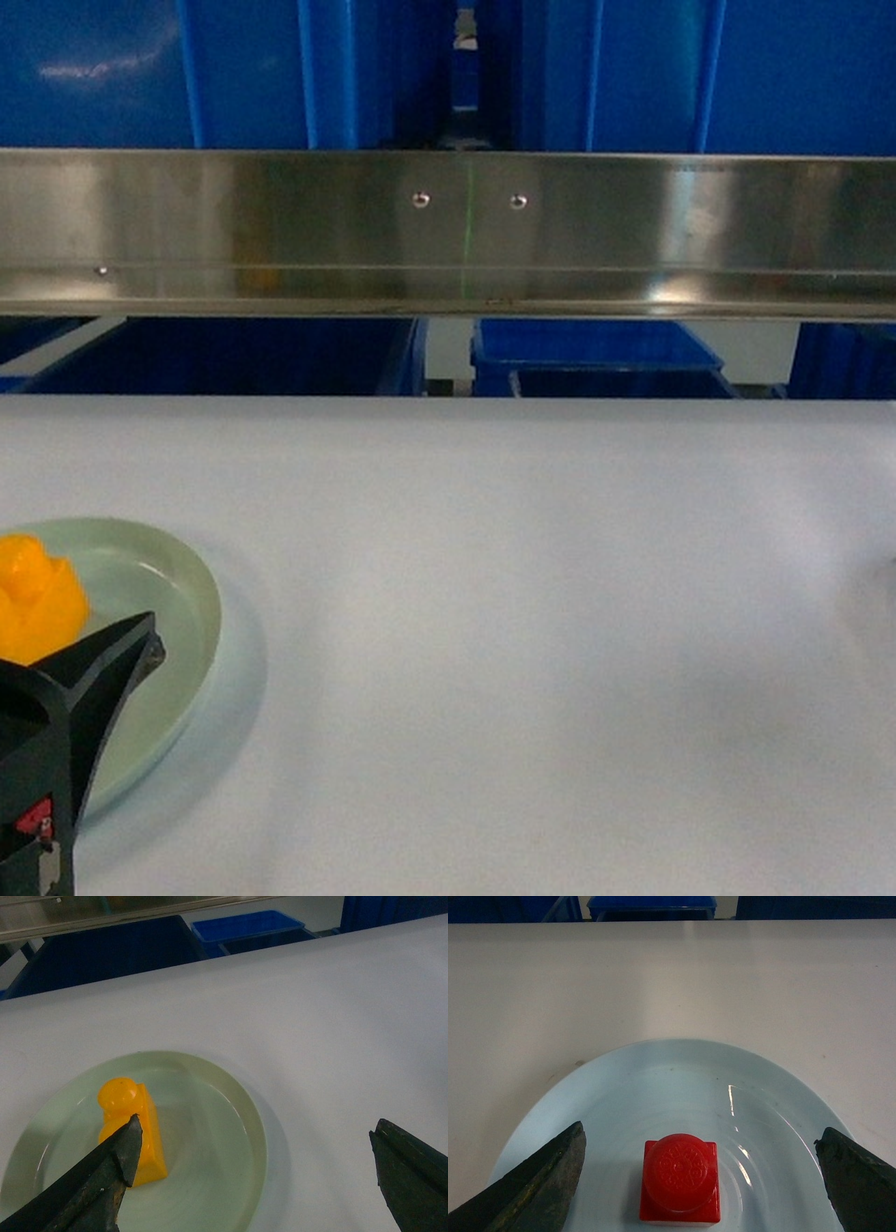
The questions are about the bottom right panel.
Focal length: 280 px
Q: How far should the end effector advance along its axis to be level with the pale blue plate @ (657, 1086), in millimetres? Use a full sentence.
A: Looking down the gripper's axis, the fingertips are behind the pale blue plate @ (657, 1086) by 69 millimetres.
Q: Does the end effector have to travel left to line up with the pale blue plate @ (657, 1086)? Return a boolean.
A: True
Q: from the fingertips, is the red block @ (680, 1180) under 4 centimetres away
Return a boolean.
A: True
